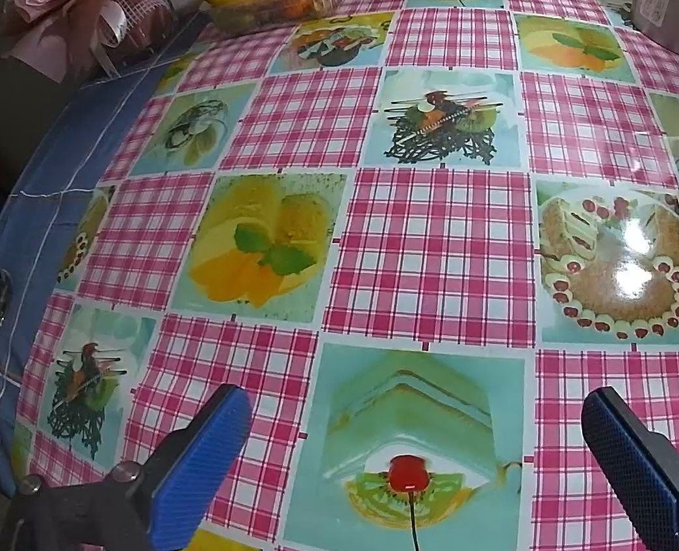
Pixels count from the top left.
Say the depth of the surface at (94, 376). About 26.7 cm.
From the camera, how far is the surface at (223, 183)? About 31.3 cm.
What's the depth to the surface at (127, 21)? Approximately 39.9 cm.
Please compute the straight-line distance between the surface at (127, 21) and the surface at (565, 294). Best guess: 58.4 cm.
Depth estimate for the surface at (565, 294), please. The surface at (565, 294) sits about 20.6 cm away.
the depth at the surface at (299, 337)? The depth is 23.7 cm.
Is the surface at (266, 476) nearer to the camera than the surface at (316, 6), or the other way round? Pretty sure it's the surface at (266, 476).
